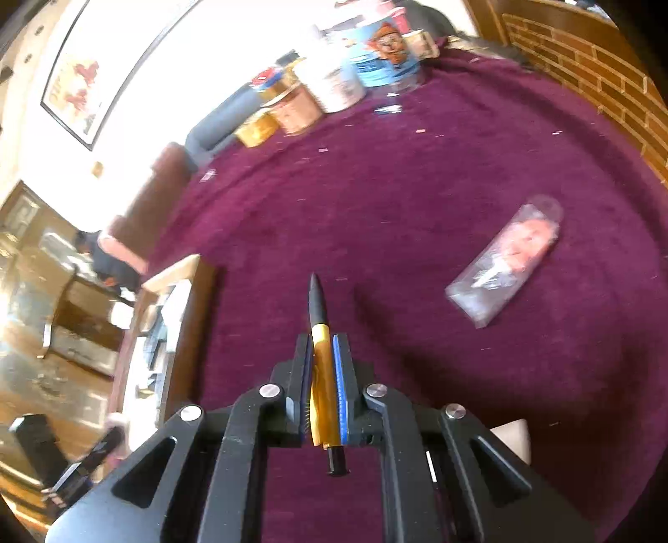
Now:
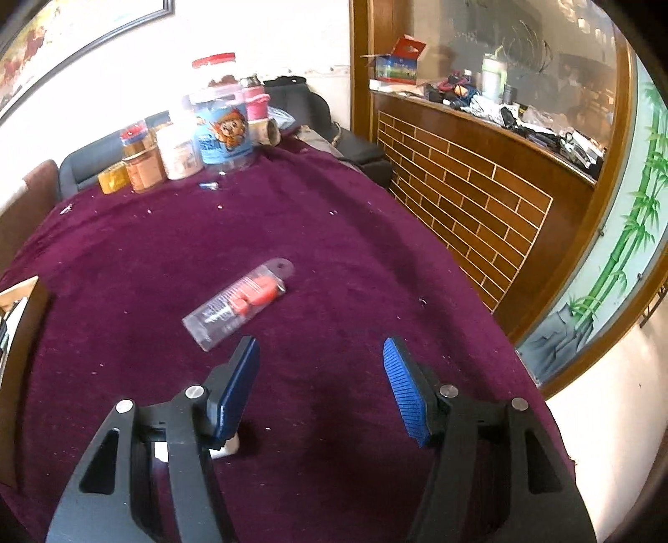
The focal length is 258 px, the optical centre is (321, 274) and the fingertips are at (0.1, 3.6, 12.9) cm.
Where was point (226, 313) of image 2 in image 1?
[500, 274]
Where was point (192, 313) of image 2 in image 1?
[459, 279]
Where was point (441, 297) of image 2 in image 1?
out of view
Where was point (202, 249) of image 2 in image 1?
[416, 185]
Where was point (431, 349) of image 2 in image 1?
out of view
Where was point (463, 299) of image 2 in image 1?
out of view
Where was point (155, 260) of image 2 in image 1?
[354, 206]
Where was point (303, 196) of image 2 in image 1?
[509, 111]
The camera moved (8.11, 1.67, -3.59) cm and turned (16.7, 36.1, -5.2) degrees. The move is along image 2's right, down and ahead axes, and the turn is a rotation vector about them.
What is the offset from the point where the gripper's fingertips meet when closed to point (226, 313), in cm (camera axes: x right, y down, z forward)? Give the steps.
Same point in image 1: (500, 274)
Lens distortion: too large to triangulate
Estimated depth: about 19.1 cm
Right of the camera: about -7.4 cm
Down from the camera: about 3.1 cm
From the fingertips = (right, down, depth) - fingertips = (-7.4, 3.1, 19.1) - (0.1, 3.6, 12.9) = (-7.5, -0.5, 6.2) cm
Would closing now pinch that exact spot? no
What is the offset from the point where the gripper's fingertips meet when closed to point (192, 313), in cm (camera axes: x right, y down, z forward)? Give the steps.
Same point in image 1: (459, 279)
Lens distortion: too large to triangulate
Estimated depth: about 18.9 cm
Right of the camera: about -10.4 cm
Down from the camera: about 3.2 cm
From the fingertips = (right, down, depth) - fingertips = (-10.4, 3.2, 18.9) - (0.1, 3.6, 12.9) = (-10.5, -0.4, 6.0) cm
Would closing now pinch that exact spot? no
